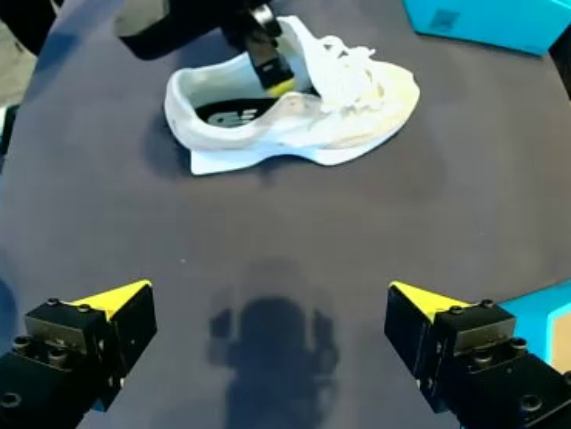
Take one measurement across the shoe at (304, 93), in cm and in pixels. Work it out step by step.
True span ~ 20.8 cm
Edges: (191, 150), (372, 60)
Apparent span = sqrt((372 - 191)**2 + (150 - 60)**2) = 202 px
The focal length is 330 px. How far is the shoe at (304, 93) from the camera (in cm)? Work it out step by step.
Depth = focal length * true span / apparent span = 330 * 20.8 / 202 = 34.0 cm
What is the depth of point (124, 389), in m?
0.29
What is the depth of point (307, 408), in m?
0.28
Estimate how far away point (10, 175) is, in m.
0.37
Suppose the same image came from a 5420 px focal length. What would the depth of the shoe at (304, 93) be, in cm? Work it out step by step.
Depth = focal length * true span / apparent span = 5420 * 20.8 / 202 = 558.1 cm
